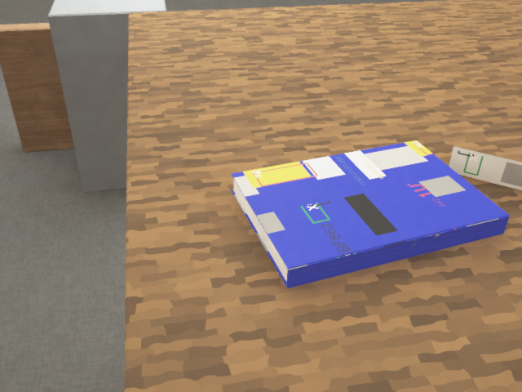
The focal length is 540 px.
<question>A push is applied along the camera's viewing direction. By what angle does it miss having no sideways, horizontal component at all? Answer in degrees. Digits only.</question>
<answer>55</answer>
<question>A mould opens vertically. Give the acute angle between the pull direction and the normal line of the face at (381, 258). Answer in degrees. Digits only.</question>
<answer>90</answer>
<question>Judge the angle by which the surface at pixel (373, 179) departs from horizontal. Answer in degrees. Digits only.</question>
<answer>0</answer>
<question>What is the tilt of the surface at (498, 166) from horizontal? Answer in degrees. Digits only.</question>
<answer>90</answer>
